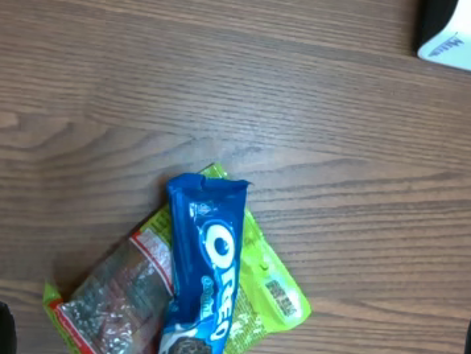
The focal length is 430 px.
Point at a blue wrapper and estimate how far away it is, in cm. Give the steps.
Location: (207, 200)
Endpoints: (174, 293), (236, 297)
Size in the image = √((236 − 174)² + (297 − 293)²) = 62 px
Actual size ≈ 4.2 cm
Depth = focal length × actual size ÷ size in the image = 430 × 4.2 ÷ 62 = 29.1 cm
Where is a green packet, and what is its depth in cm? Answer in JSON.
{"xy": [107, 320], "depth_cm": 29.3}
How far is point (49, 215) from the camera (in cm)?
32.1
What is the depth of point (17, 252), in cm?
31.7
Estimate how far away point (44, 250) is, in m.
0.32
